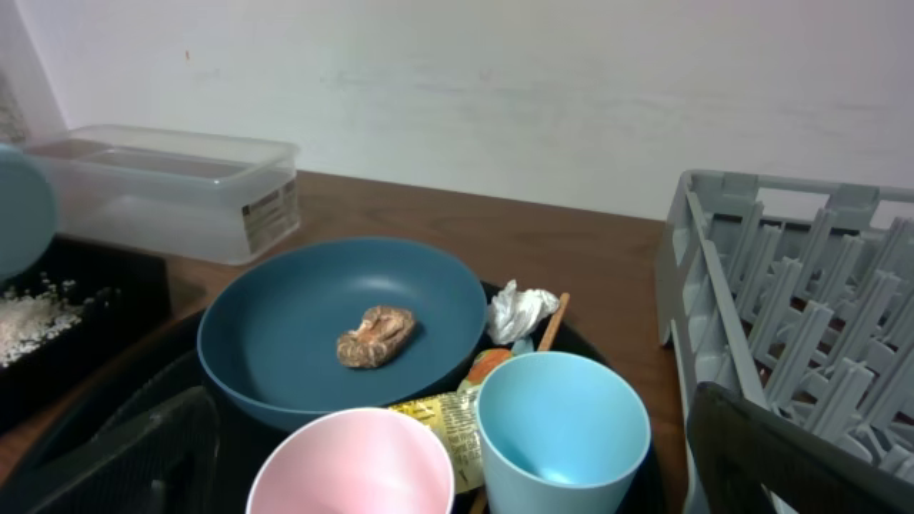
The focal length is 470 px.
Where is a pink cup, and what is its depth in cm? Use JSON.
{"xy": [363, 463], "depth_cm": 21.2}
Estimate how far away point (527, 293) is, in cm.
35.0
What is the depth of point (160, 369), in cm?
34.0
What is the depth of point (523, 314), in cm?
33.5
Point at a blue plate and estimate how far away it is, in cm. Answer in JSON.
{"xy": [277, 319], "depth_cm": 37.9}
